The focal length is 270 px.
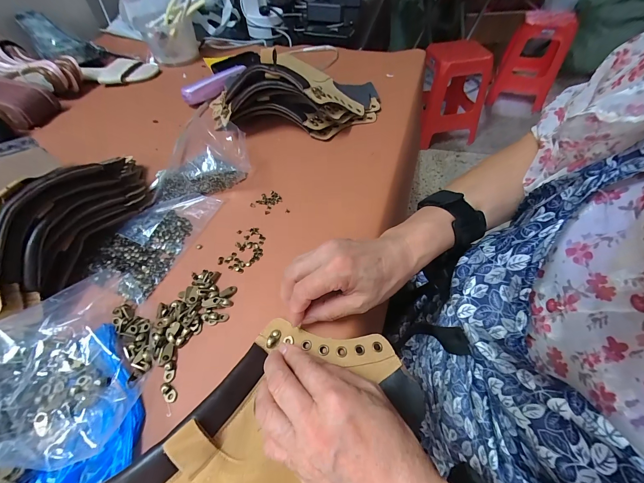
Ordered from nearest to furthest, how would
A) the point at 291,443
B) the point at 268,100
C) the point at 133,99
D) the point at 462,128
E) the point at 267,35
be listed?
the point at 291,443
the point at 268,100
the point at 133,99
the point at 267,35
the point at 462,128

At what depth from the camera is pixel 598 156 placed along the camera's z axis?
19.8cm

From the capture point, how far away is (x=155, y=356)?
0.251 metres

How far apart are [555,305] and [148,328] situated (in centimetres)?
33.6

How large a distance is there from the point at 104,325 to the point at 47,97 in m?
0.551

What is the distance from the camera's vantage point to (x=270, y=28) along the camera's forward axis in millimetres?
724

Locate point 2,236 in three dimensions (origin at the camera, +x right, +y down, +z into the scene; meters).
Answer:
(-0.296, -0.004, 0.253)

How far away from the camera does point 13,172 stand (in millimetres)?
373

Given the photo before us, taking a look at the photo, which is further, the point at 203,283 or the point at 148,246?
the point at 148,246

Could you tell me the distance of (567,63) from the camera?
162.9 cm

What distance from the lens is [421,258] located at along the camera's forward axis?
250 mm

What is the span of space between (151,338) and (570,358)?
328 mm

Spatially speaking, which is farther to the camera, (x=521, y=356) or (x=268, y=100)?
(x=268, y=100)

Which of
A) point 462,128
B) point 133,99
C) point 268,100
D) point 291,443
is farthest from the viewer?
point 462,128

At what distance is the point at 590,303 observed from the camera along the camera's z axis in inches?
6.41

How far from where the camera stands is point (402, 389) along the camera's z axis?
23.5 centimetres

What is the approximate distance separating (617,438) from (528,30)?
2.134 meters

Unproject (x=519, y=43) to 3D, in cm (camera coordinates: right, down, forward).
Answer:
(113.2, -113.8, 156.6)

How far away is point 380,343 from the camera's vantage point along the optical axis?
251 mm

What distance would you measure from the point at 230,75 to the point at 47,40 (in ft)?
1.678

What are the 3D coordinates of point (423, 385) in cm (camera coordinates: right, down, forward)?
(11.9, 16.9, 32.1)

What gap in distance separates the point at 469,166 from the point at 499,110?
1.621 feet

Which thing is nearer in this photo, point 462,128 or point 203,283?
point 203,283
